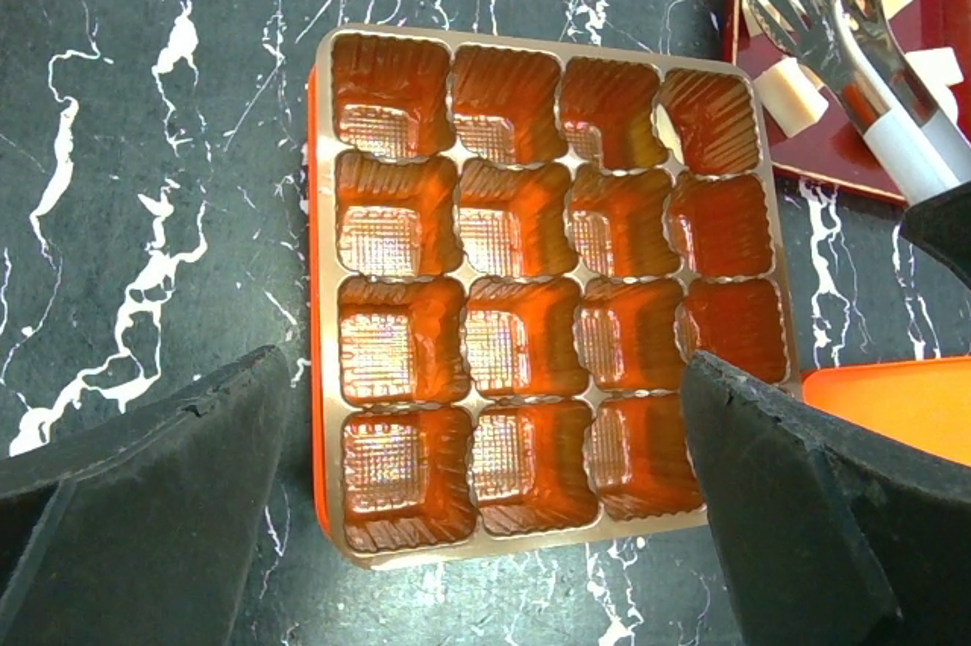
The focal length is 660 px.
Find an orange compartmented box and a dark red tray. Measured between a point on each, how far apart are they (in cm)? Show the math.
Orange compartmented box: pixel (546, 240), depth ≈ 27.1 cm
Dark red tray: pixel (824, 153), depth ≈ 35.3 cm
Gap in the image plane ≈ 16.6 cm
Depth gap = 35.3 - 27.1 = 8.2 cm
Straight-line distance = sqrt(gap in the image plane^2 + depth gap^2) = sqrt(16.6^2 + 8.2^2) = 18.5 cm
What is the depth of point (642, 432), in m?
0.27
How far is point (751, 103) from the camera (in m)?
0.27
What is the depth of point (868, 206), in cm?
35.9
